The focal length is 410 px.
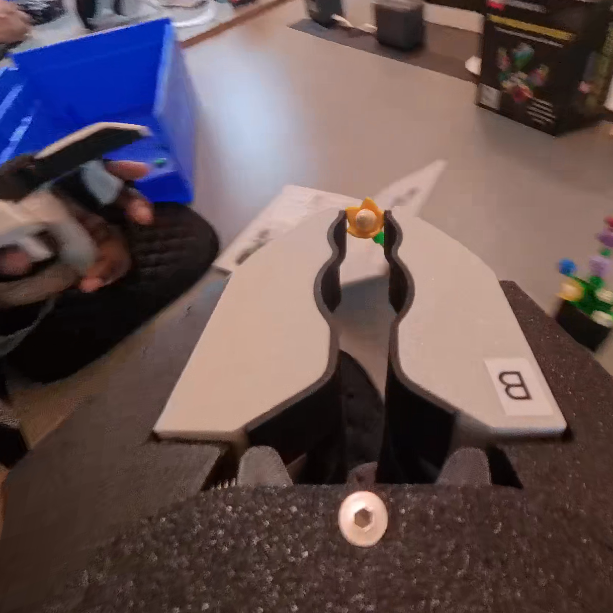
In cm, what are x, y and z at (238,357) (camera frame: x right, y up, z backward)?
(-1.1, -0.8, -8.1)

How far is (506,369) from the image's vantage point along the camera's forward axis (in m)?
0.072

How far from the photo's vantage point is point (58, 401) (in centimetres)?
35.2

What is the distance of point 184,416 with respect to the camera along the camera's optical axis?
0.074m

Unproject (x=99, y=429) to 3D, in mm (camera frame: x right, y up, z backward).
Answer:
(-31, -18, -74)

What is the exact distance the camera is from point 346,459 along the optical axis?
0.249 m

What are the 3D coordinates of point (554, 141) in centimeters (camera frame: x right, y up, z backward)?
(25.9, 17.1, -36.2)

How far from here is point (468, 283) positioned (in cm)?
9.0

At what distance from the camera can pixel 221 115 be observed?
54.5 centimetres

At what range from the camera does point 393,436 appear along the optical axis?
248 millimetres

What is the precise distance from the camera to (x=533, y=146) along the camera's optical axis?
0.368 metres

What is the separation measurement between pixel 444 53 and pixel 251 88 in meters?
0.288

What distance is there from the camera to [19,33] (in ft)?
2.798
